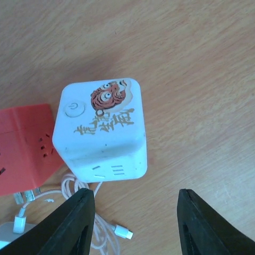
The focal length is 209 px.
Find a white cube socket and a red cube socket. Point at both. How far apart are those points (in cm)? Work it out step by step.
White cube socket: at (102, 133), depth ≈ 12.3 cm
Red cube socket: at (3, 151), depth ≈ 13.8 cm
Gap across the image ≈ 7.0 cm
Depth gap = 13.8 − 12.3 = 1.5 cm
Straight-line distance = √(gap across the image² + depth gap²) = √(7.0² + 1.5²) = 7.2 cm
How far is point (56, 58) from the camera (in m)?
0.186
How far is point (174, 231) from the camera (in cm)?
21.3
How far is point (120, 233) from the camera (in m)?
0.206
